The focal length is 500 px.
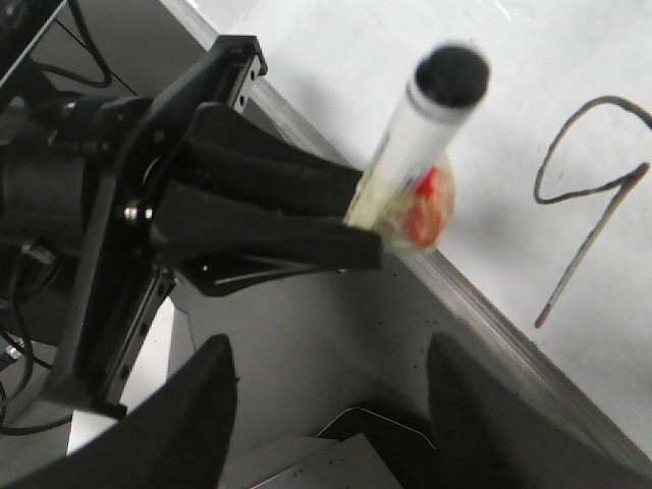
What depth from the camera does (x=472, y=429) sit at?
0.261ft

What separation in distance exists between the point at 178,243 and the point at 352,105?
0.513ft

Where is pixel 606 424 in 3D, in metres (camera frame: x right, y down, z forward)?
(0.111, 0.076, 0.201)

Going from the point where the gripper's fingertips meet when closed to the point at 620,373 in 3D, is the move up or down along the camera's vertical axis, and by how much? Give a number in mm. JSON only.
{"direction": "down", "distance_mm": 22}

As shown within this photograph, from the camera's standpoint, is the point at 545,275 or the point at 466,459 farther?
the point at 545,275

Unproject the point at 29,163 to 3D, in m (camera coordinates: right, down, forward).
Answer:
(-0.100, -0.023, 0.167)

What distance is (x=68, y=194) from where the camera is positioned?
16.3cm

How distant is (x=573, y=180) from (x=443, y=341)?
120 mm

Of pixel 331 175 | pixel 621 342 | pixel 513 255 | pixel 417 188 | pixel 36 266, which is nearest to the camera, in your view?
pixel 417 188

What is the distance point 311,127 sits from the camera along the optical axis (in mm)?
322

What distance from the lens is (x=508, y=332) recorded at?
22.9 centimetres

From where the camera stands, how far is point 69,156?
162 millimetres

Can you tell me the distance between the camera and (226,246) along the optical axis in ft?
0.53

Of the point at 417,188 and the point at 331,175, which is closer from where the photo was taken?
the point at 417,188

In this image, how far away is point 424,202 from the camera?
15.2cm

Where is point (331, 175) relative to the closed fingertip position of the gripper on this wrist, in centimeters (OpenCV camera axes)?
(0.0, -5.2, 5.3)

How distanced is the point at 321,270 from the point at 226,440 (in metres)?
0.07

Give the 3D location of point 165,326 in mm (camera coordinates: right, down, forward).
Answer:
(-148, 83, 449)

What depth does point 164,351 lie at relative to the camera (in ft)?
1.48

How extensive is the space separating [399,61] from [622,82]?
0.347 ft

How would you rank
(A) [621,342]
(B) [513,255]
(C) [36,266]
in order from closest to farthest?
(A) [621,342] < (B) [513,255] < (C) [36,266]

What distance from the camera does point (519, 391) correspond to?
226 millimetres

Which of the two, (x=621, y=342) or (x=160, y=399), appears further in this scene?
(x=621, y=342)

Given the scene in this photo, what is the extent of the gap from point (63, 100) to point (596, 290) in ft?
0.69

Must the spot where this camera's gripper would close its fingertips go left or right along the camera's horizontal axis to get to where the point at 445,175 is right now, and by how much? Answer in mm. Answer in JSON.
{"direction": "right", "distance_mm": 35}

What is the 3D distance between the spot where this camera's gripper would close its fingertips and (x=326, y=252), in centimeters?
5.2

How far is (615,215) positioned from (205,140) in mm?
148
